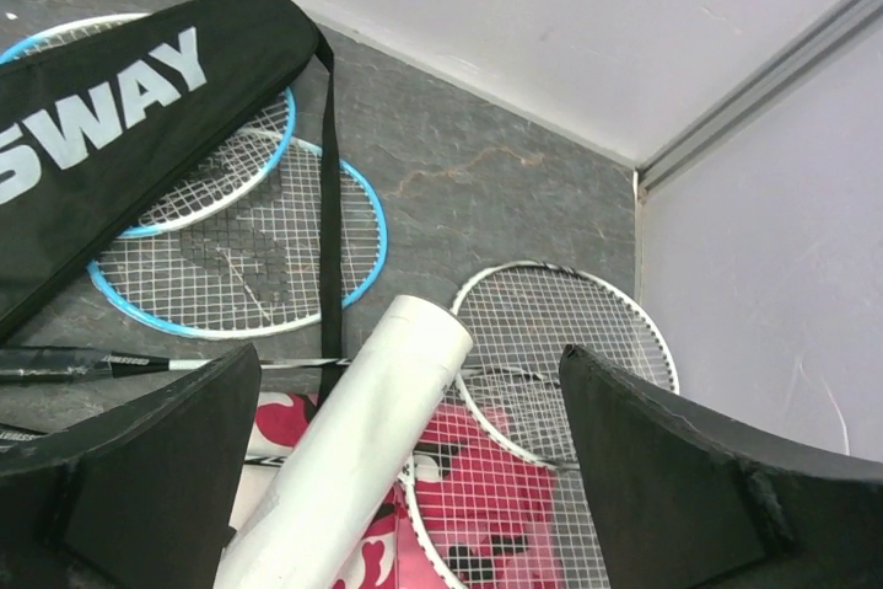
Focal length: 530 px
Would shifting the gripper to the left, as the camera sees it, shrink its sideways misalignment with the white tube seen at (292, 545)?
Yes.

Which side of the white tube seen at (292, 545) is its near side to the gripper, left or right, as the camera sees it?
Right.

